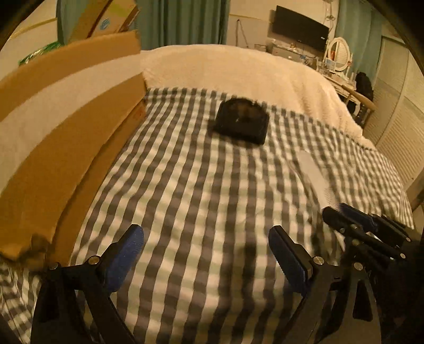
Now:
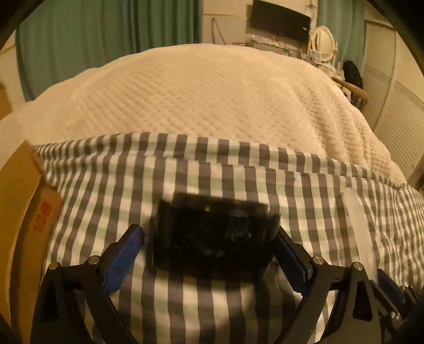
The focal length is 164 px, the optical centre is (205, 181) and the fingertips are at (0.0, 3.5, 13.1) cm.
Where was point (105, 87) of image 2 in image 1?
[168, 63]
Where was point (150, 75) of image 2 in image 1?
[200, 61]
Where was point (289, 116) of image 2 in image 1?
[284, 95]
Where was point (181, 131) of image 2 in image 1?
[223, 91]
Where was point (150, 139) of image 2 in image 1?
[207, 92]
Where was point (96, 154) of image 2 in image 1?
[173, 95]
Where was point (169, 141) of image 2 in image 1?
[218, 94]
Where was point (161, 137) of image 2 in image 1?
[213, 92]
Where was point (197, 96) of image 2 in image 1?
[231, 78]
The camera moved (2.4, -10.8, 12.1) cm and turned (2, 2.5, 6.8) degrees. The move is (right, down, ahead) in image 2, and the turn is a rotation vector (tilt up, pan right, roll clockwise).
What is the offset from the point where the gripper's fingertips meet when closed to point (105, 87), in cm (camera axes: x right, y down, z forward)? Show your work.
Match in image 1: (168, 63)
Lens distortion: too large to triangulate
Estimated depth ≈ 18.7 cm
Right of the camera ≈ -15.6 cm
Down from the camera ≈ -14.7 cm
From the fingertips = (right, down, depth) − fingertips = (-15.6, -14.7, 18.7) − (0.0, 3.5, 13.1) = (-15.6, -18.2, 5.6) cm
Between the fingers? no
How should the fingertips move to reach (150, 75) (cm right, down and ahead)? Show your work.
Match in image 1: (200, 61)
Lens distortion: too large to triangulate
Estimated depth ≈ 18.9 cm
Right of the camera ≈ -7.9 cm
Down from the camera ≈ -15.3 cm
From the fingertips = (right, down, depth) − fingertips = (-7.9, -15.3, 18.9) − (0.0, 3.5, 13.1) = (-7.9, -18.8, 5.8) cm
Between the fingers? no
